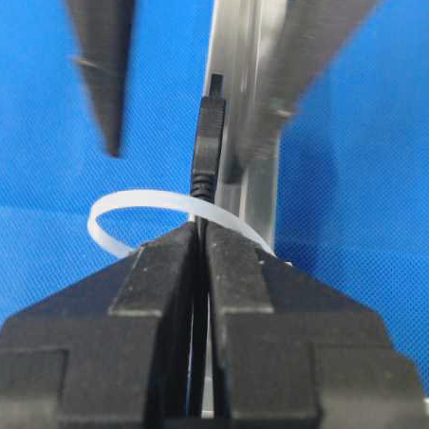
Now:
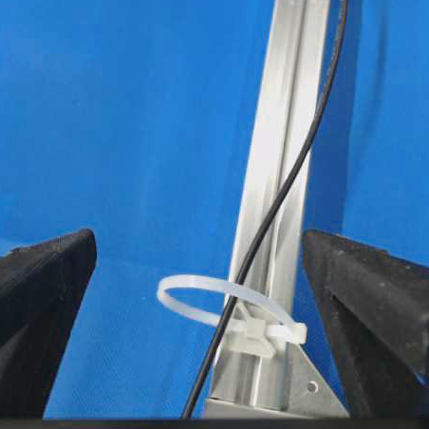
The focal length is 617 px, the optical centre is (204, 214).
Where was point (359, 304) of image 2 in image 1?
on the gripper
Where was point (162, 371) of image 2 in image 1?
hidden
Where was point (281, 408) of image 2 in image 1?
hidden
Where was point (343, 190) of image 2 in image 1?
[324, 113]
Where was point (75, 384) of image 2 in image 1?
out of view
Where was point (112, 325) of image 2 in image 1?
[45, 290]
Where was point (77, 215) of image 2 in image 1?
out of view
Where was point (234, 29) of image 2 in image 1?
out of view
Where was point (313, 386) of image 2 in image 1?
hidden
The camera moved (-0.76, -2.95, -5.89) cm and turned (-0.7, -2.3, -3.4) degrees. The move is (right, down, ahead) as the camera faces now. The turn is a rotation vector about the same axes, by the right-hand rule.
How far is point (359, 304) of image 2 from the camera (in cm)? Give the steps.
In image 1: it moves with the camera, so can't triangulate
Depth by eye ≈ 11.4 cm
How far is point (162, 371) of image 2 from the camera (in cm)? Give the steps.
In image 1: hidden, so can't triangulate
Depth by eye ≈ 27.5 cm
